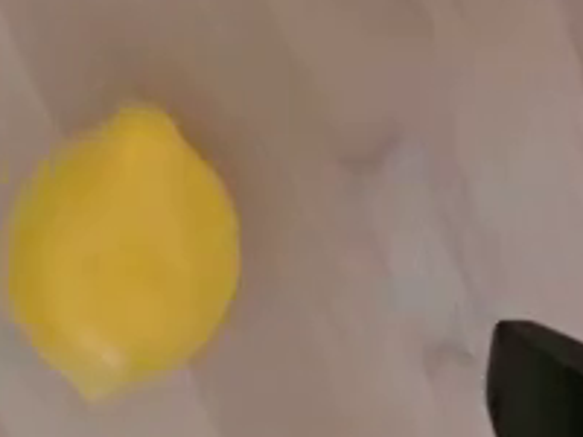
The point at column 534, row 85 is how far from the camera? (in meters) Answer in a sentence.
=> The point at column 534, row 85 is at a depth of 0.191 m.
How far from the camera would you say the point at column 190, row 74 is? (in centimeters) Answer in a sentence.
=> Measured from the camera, the point at column 190, row 74 is 18.5 cm away.
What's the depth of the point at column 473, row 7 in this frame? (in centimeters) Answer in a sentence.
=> The z-distance from the camera to the point at column 473, row 7 is 18.4 cm.
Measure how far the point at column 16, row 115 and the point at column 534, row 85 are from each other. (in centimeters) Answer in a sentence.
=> The direct distance between the point at column 16, row 115 and the point at column 534, row 85 works out to 10.0 cm.
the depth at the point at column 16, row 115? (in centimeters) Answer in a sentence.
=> The estimated depth of the point at column 16, row 115 from the camera is 18.5 cm.
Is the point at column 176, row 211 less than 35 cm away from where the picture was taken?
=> yes
